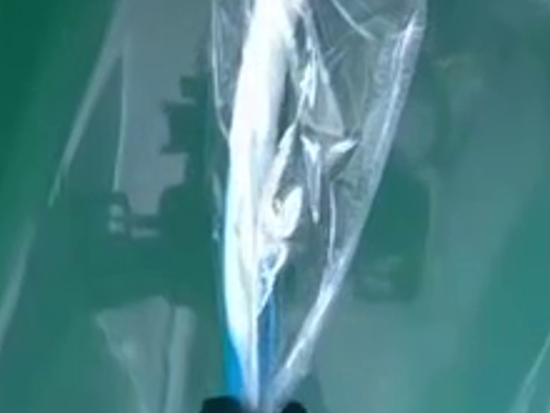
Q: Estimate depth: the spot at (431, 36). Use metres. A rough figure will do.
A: 0.21 m
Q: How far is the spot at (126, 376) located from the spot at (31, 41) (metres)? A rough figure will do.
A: 0.09 m
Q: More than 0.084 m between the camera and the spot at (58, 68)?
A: yes
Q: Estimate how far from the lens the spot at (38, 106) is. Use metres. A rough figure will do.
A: 0.20 m
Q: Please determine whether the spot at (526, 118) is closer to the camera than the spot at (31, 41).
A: no
